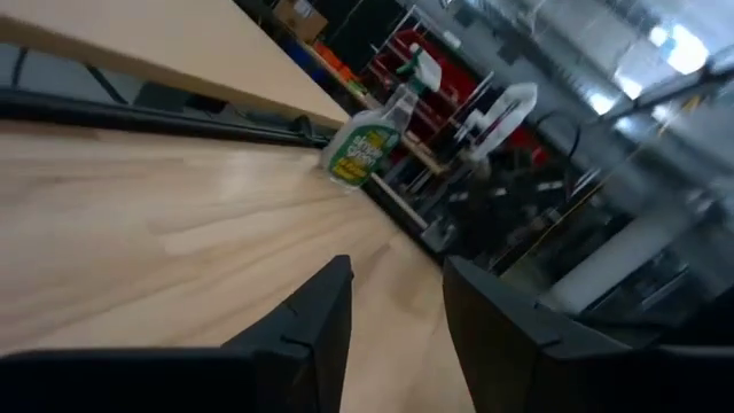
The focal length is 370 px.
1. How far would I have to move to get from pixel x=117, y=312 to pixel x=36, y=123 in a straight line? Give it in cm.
19.0 cm
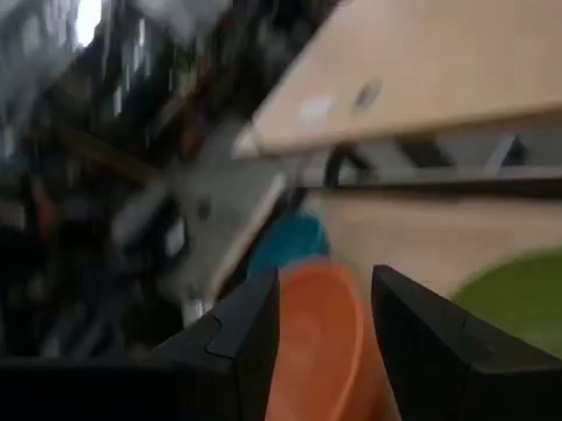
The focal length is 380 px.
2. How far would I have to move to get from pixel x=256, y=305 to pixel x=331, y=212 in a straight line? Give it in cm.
58.1 cm
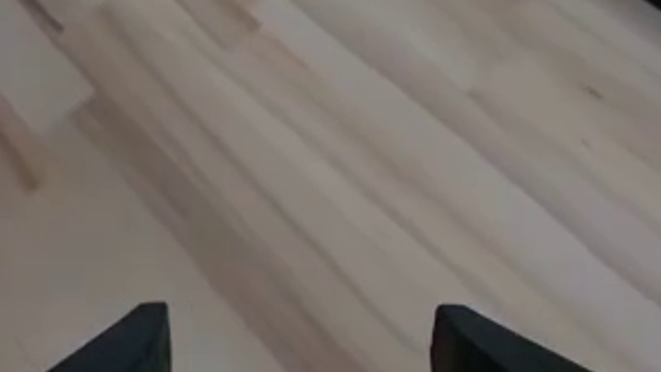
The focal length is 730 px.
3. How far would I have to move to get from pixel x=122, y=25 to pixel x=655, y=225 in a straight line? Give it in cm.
30.4 cm
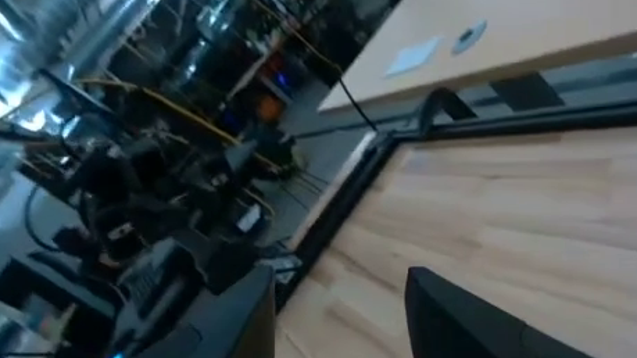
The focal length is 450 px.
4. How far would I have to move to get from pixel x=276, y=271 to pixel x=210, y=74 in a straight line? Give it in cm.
384.2 cm
